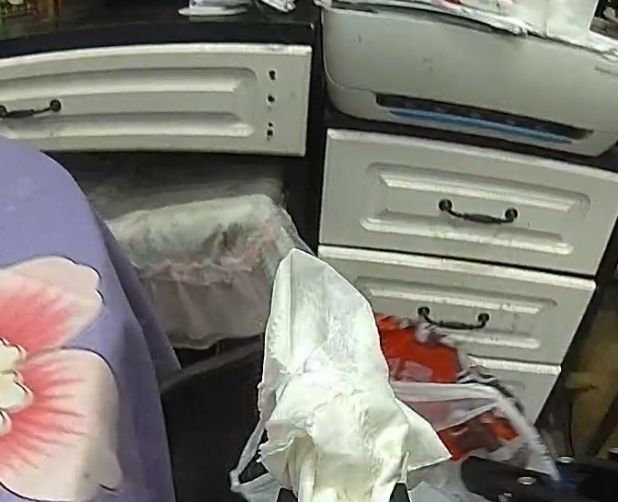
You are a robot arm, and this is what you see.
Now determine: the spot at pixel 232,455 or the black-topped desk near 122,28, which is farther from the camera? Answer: The black-topped desk near 122,28
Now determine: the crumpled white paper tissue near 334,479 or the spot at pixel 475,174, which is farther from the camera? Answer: The spot at pixel 475,174
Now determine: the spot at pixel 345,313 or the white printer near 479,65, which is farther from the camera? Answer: The white printer near 479,65
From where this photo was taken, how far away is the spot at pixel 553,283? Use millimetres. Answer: 799 mm
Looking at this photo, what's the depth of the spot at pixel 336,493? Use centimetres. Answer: 10.9 cm
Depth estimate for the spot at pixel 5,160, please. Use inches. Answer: 14.4 in
